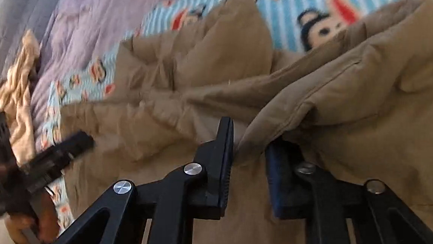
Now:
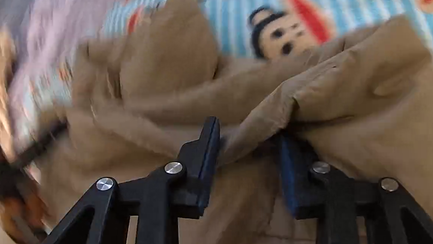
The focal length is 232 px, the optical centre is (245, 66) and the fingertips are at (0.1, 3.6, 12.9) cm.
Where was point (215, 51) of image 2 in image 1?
[271, 45]
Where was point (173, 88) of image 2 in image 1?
[231, 77]
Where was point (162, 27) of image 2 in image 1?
[227, 22]
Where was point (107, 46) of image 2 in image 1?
[154, 43]
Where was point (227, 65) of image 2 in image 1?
[281, 58]
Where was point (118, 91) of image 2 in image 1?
[172, 81]
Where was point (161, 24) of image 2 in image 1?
[226, 19]
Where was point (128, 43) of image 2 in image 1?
[180, 39]
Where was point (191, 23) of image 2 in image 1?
[253, 19]
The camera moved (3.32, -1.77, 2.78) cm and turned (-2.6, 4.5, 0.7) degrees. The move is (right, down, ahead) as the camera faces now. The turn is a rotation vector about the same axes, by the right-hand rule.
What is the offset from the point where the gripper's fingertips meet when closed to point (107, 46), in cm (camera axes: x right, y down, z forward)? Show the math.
Same point in image 1: (154, 43)
Lens distortion: too large to triangulate
Estimated depth ≈ 25.1 cm
Right of the camera ≈ -17.2 cm
Down from the camera ≈ -2.4 cm
Offset = (right, down, depth) − fingertips = (-17.2, -2.4, 25.1) − (0.1, 3.6, 12.9) = (-17.3, -6.0, 12.2) cm
Between the fingers? no
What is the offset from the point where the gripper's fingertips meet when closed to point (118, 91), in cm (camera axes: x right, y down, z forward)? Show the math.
Same point in image 1: (172, 81)
Lens distortion: too large to triangulate
Estimated depth ≈ 20.4 cm
Right of the camera ≈ -12.6 cm
Down from the camera ≈ 2.5 cm
Offset = (right, down, depth) − fingertips = (-12.6, 2.5, 20.4) − (0.1, 3.6, 12.9) = (-12.7, -1.1, 7.5) cm
Between the fingers? no
